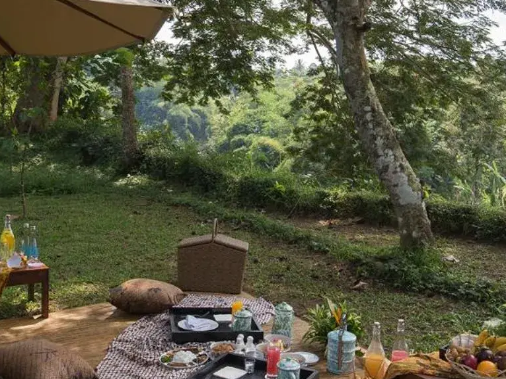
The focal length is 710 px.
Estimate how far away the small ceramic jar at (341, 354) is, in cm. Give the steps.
Opposite edges: (342, 329), (337, 375)
True size ≈ 26.3 cm
Size in the image = √((342 - 337)² + (375 - 329)²) = 46 px
Distance from the camera = focal length · true size / size in the image = 710 · 26.3 / 46 = 405.9 cm
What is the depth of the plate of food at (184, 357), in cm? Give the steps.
Opposite edges: (159, 359), (208, 356)
True size ≈ 28.5 cm
Size in the image = √((208 - 159)² + (359 - 356)²) = 49 px
Distance from the camera = focal length · true size / size in the image = 710 · 28.5 / 49 = 413.0 cm
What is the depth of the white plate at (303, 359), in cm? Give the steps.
Opposite edges: (283, 354), (318, 361)
True size ≈ 20.9 cm
Size in the image = √((318 - 283)² + (361 - 354)²) = 36 px
Distance from the camera = focal length · true size / size in the image = 710 · 20.9 / 36 = 412.2 cm
